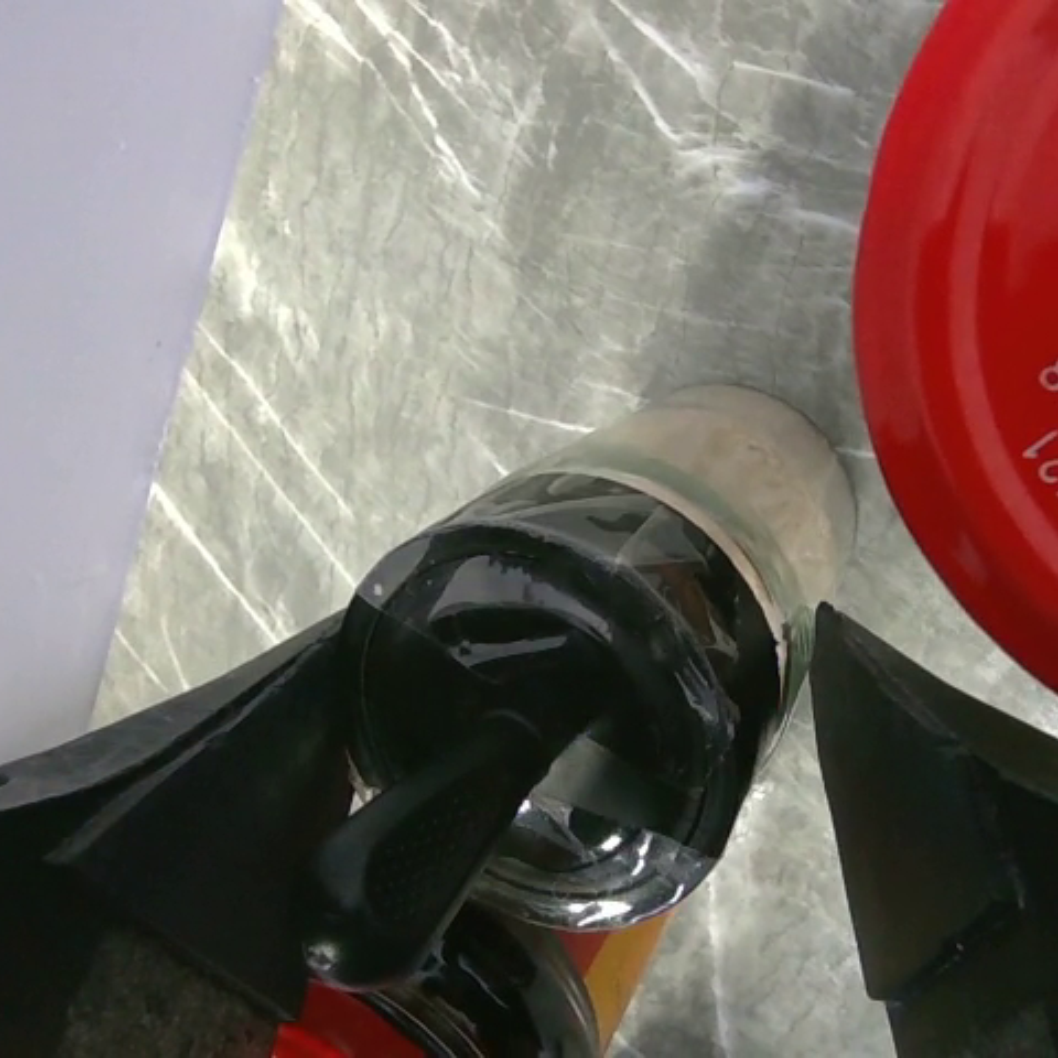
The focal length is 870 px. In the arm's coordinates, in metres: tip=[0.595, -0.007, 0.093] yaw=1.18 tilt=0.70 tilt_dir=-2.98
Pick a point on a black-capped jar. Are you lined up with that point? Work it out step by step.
Black-capped jar: at (560, 684)
Where the gripper would land, going straight down: (589, 632)
Gap right in the picture ≈ 0.014 m, after correcting for the viewing angle (in raw pixels, the point is left of the landing spot)
Gap up in the picture ≈ 0.009 m, after correcting for the viewing angle (in raw pixels, the point is below the landing spot)
Picture right, in the arm's axes = (cos(yaw), sin(yaw)) = (cos(1.18), sin(1.18)) = (0.381, 0.925)
Picture up, in the arm's axes = (-sin(yaw), cos(yaw)) = (-0.925, 0.381)
Move = gap right × picture right + gap up × picture up = 0.014 × (0.381, 0.925) + 0.009 × (-0.925, 0.381) = (-0.003, 0.016) m
New position = tip + move = (0.595, -0.007) + (-0.003, 0.016) = (0.592, 0.009) m
Length of the move = √((-0.003)² + 0.016²) = 0.016 m
Lined up (within 0.02 m)? 0.016 < 0.02, so yes
